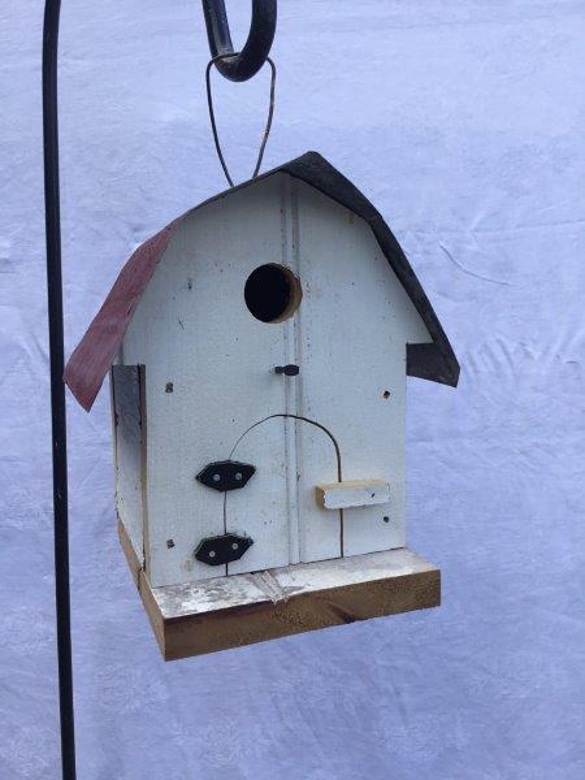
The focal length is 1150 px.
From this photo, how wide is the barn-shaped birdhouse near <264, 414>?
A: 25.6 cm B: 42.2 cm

A: 25.6 cm

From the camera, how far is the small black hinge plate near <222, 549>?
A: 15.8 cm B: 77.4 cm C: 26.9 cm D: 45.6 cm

B: 77.4 cm

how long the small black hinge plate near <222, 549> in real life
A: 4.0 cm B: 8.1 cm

A: 4.0 cm

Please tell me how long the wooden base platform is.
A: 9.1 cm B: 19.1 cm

B: 19.1 cm

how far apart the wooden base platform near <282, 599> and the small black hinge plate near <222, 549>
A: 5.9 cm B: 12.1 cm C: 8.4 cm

A: 5.9 cm

